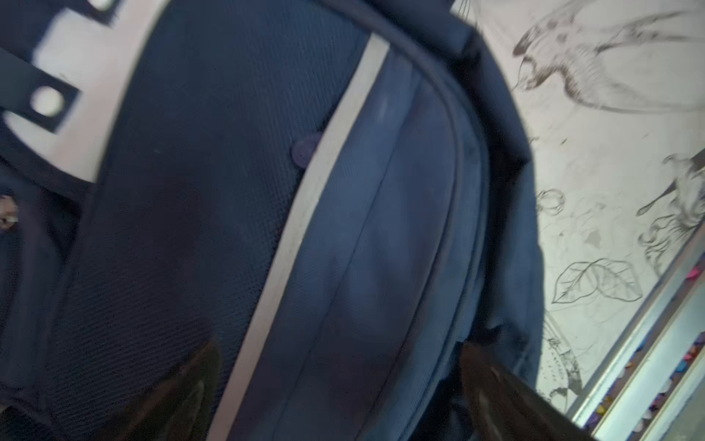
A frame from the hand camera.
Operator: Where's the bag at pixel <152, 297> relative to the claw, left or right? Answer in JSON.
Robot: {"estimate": "left"}
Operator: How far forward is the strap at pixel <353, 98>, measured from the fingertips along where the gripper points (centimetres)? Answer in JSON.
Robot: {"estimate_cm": 4.7}
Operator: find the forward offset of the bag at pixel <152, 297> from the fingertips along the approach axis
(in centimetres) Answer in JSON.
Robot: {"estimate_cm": 2.7}
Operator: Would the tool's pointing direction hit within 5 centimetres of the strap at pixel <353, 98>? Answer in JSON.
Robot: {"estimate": false}
